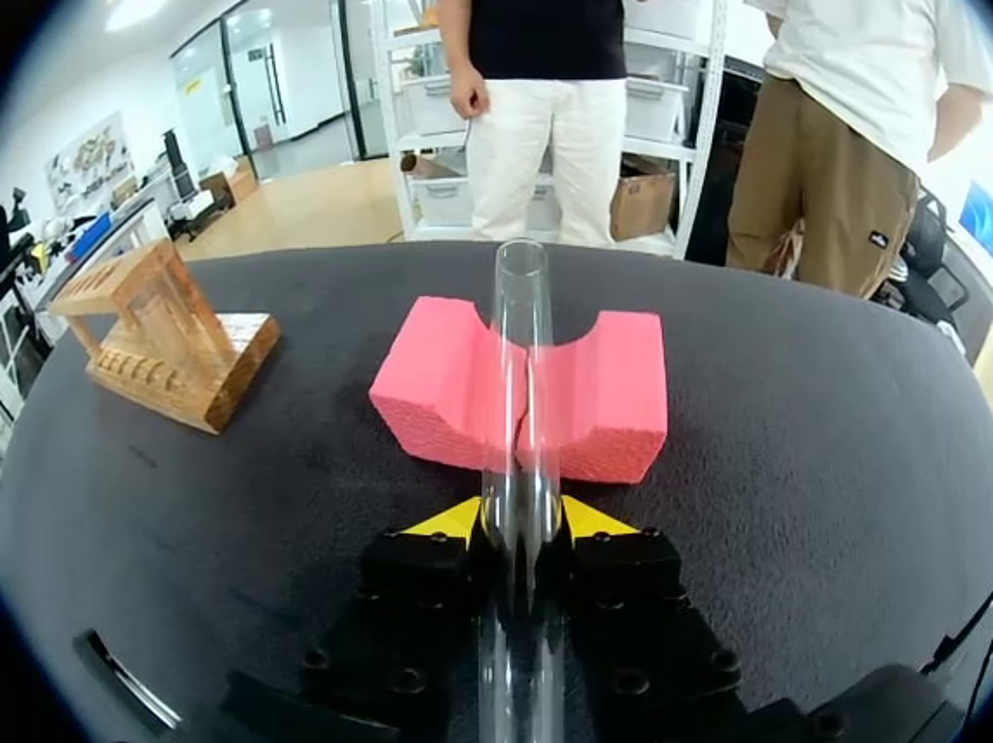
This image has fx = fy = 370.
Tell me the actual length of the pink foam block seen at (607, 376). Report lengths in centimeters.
Measured end to end, the pink foam block seen at (607, 376) is approximately 5 cm.

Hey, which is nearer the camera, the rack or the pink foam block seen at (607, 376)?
Of the rack and the pink foam block seen at (607, 376), the camera is closer to the pink foam block.

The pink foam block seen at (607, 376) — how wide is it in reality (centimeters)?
In reality, the pink foam block seen at (607, 376) is 3 cm wide.

